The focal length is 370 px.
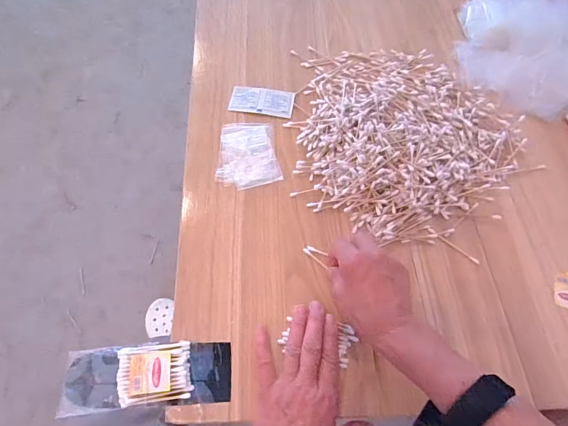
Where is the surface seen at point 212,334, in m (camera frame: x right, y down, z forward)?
(-0.082, 0.138, 0.414)

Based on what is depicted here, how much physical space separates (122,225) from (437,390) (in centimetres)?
92.2

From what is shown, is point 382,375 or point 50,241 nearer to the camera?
point 382,375

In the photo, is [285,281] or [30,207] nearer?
[285,281]

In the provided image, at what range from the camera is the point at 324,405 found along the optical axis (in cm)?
36.1

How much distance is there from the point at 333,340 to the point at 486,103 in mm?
433

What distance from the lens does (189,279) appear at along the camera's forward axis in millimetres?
443

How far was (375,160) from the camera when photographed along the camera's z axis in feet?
1.601

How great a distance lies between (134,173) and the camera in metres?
1.103

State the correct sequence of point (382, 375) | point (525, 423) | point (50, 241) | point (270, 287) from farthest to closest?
1. point (50, 241)
2. point (270, 287)
3. point (382, 375)
4. point (525, 423)

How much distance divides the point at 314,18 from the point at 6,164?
102.1 centimetres

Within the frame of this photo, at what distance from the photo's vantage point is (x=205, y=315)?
0.424 meters

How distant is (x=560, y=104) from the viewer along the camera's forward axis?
0.583m

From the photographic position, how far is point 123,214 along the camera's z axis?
1.033m

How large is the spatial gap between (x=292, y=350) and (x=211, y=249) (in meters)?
0.158

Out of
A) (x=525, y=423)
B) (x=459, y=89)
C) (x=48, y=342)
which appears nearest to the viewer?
(x=525, y=423)

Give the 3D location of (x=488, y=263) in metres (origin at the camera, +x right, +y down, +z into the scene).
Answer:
(0.253, 0.063, 0.473)

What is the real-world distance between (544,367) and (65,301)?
3.199 ft

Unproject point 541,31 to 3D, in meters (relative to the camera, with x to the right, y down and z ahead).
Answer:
(0.418, -0.296, 0.625)

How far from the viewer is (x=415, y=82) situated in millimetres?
584

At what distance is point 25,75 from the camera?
124.7 centimetres

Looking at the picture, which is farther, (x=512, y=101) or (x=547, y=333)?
(x=512, y=101)

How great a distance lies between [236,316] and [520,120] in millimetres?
485
